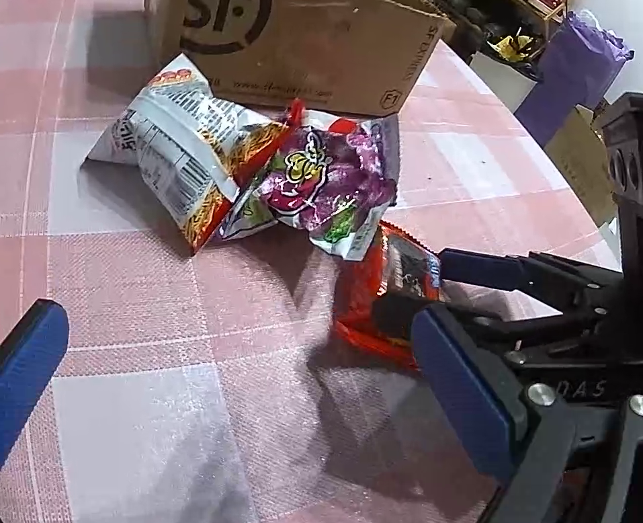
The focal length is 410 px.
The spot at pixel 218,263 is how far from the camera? The camera is 222 mm from the spot at pixel 218,263.
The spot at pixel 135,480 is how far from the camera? The camera is 148 mm from the spot at pixel 135,480.
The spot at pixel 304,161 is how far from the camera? The camera is 224 mm from the spot at pixel 304,161.
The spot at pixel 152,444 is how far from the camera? The camera is 159 mm from the spot at pixel 152,444.
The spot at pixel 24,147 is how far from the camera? The camera is 208 mm from the spot at pixel 24,147.
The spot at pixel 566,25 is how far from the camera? The camera is 1438 mm from the spot at pixel 566,25.
